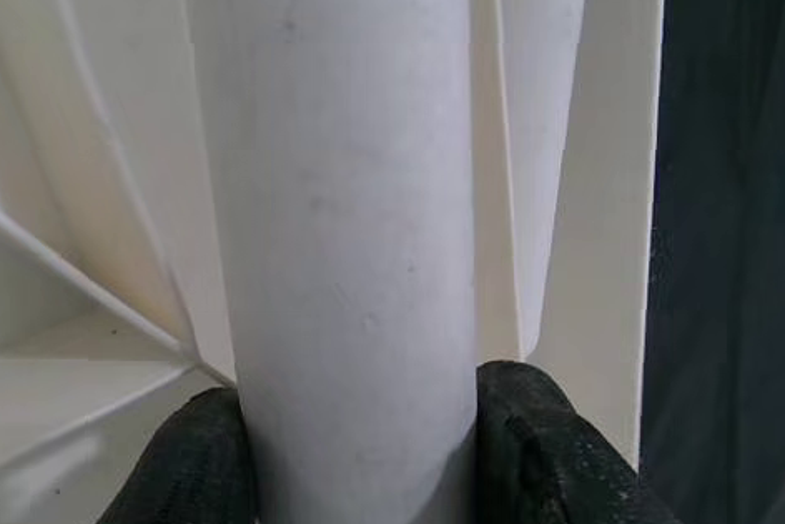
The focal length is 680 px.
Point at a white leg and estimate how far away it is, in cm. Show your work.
Pixel: (343, 320)
Edge pixels: (231, 338), (474, 332)
Size in pixels = √((474 - 231)² + (338 - 332)²) = 243 px
Actual size ≈ 3.0 cm
Distance = focal length · actual size / size in pixels = 680 · 3.0 / 243 = 8.4 cm
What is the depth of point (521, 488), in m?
0.07
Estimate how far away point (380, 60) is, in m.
0.07
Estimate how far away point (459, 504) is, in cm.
8.7
